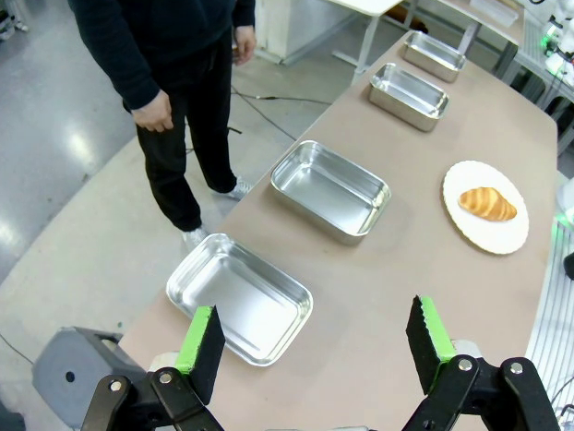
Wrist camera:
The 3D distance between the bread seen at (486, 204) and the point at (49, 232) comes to seventy-four inches.
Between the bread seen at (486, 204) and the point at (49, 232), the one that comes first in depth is the bread seen at (486, 204).
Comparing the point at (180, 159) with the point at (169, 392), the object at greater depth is the point at (180, 159).
